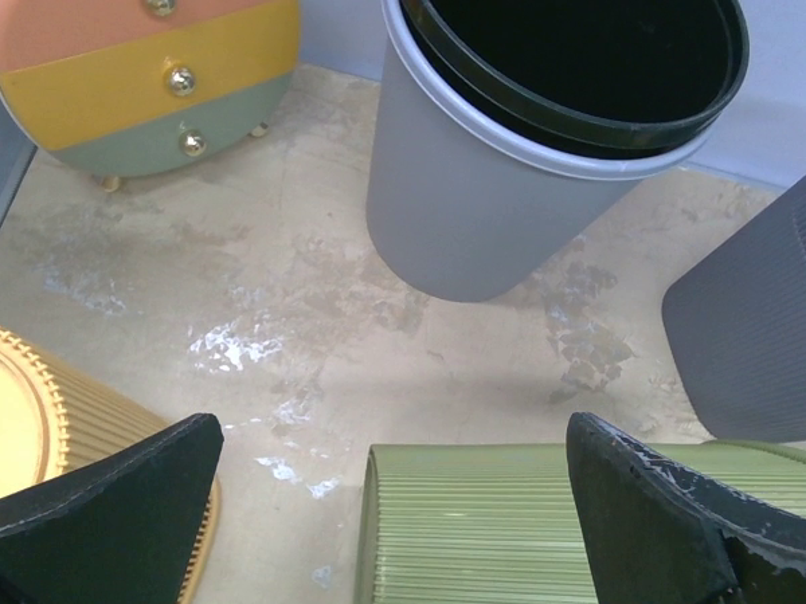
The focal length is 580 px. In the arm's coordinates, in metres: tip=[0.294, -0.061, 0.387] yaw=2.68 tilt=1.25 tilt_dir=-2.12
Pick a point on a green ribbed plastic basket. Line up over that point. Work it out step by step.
Green ribbed plastic basket: at (473, 573)
Where the gripper would land: (308, 523)
Error right in the picture ≈ 0.072 m
Error up in the picture ≈ -0.038 m
Picture right, in the arm's axes = (cos(yaw), sin(yaw)) = (cos(2.68), sin(2.68)) = (-0.895, 0.445)
Picture up, in the arm's axes = (-sin(yaw), cos(yaw)) = (-0.445, -0.895)
Move = error right × picture right + error up × picture up = 0.072 × (-0.895, 0.445) + (-0.038) × (-0.445, -0.895) = (-0.048, 0.066) m
New position = tip + move = (0.294, -0.061) + (-0.048, 0.066) = (0.246, 0.005) m
Length of the move = √((-0.048)² + 0.066²) = 0.082 m
Lined up before the move (within 0.02 m)? 0.082 ≥ 0.02, so no
